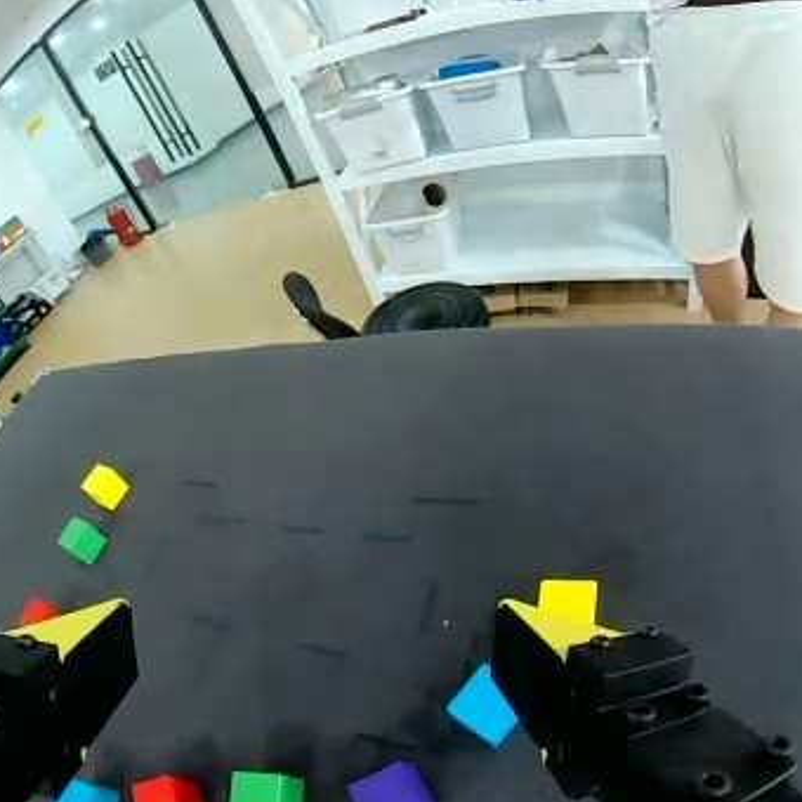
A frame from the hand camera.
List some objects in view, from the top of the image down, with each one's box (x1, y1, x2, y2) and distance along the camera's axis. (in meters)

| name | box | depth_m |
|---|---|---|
| white plastic bin | [543, 54, 651, 137] | 0.923 |
| white plastic bin | [422, 64, 531, 151] | 1.088 |
| white plastic bin | [316, 85, 427, 172] | 1.214 |
| white metal shelf | [337, 127, 663, 191] | 1.095 |
| white plastic bin | [363, 182, 458, 276] | 1.514 |
| yellow cube | [83, 465, 130, 512] | 0.446 |
| green cube | [59, 517, 109, 566] | 0.409 |
| yellow cube | [538, 580, 599, 625] | 0.216 |
| blue cube | [448, 663, 519, 748] | 0.201 |

